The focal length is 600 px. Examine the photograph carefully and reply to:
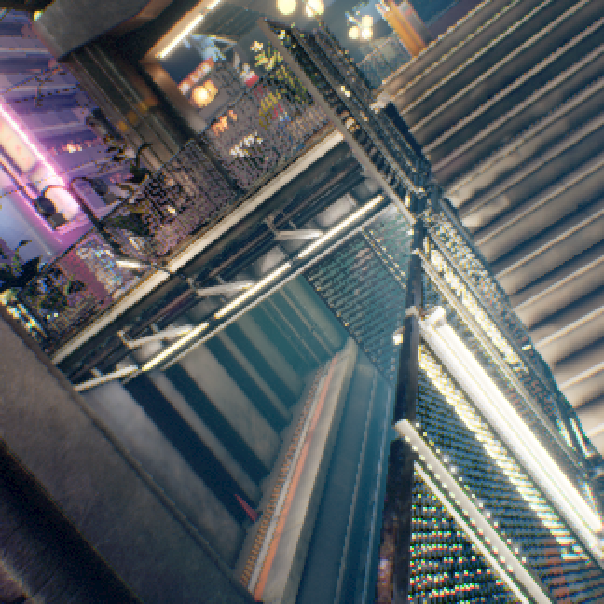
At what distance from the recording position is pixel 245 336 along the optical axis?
65.2 ft

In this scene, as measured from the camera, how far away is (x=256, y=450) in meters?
16.9

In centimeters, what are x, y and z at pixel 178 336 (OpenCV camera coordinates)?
(-282, 71, 1357)

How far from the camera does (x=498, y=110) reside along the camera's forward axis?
22.7 feet

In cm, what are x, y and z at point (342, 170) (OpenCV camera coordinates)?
(71, -241, 1057)

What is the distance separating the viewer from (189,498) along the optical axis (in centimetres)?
1386

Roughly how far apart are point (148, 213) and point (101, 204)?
2896 centimetres

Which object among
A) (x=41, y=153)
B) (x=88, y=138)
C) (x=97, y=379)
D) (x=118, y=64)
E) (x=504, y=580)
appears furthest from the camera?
(x=88, y=138)

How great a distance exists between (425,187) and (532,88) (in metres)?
1.74

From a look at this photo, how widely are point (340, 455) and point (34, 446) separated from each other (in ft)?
29.5

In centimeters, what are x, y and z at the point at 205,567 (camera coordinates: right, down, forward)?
(-165, 445, 1062)

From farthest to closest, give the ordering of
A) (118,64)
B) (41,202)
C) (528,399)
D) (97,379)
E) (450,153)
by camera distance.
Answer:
(118,64)
(41,202)
(97,379)
(450,153)
(528,399)

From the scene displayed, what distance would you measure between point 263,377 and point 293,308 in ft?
9.09

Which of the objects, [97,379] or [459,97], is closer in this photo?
[459,97]

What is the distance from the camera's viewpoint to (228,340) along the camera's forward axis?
18755 millimetres

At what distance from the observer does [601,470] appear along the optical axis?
507 cm

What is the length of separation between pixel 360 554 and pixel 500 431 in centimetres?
1062

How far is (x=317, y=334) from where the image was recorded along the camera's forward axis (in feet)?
70.7

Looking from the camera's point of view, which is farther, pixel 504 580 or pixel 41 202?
pixel 41 202

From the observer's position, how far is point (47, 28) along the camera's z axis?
1899cm

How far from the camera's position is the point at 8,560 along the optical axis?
850 centimetres

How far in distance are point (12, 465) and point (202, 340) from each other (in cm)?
647

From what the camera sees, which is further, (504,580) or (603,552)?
(603,552)
